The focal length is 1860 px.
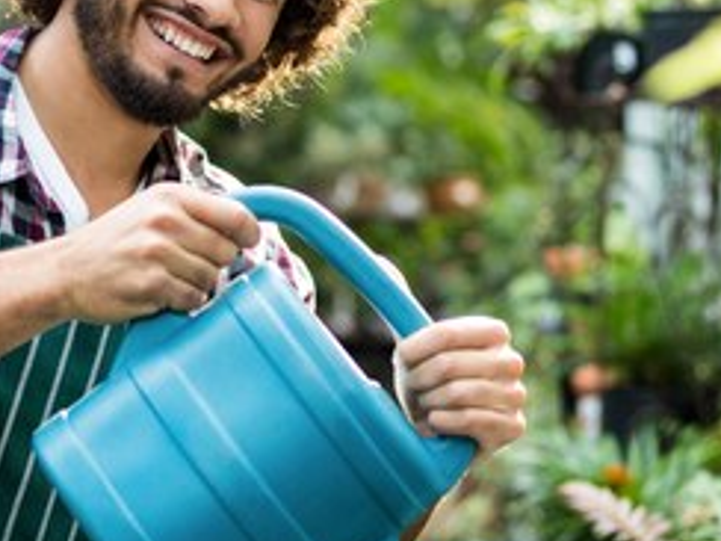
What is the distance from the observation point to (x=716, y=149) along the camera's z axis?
6.48m

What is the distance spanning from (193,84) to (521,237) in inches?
305

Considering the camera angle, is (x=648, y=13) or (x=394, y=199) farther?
(x=394, y=199)

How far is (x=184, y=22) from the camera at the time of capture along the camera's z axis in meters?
1.82

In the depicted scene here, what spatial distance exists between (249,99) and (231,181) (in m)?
0.29

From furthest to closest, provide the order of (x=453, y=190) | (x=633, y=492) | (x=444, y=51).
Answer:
(x=444, y=51), (x=453, y=190), (x=633, y=492)

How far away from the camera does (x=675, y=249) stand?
6.17 m

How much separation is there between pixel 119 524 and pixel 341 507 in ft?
0.53

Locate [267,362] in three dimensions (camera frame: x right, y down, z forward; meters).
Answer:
(-0.07, 0.07, 1.37)

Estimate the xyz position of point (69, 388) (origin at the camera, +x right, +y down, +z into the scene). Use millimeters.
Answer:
(-278, 113, 1772)

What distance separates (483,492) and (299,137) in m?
4.70

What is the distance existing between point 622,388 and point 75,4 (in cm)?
376

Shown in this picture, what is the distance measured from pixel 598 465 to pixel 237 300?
3.03m

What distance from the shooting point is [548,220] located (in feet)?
26.2

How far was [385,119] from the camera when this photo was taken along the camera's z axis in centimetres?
1257

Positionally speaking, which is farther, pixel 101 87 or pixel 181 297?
pixel 101 87

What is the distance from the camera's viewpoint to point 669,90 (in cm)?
62

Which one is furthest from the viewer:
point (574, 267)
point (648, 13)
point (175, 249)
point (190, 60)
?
point (574, 267)

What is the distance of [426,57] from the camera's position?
13641 mm

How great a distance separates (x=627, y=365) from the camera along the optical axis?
558cm

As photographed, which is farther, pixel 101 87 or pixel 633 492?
pixel 633 492

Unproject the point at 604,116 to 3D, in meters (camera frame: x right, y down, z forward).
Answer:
(0.82, -0.52, 6.28)

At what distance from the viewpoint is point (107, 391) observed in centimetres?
141
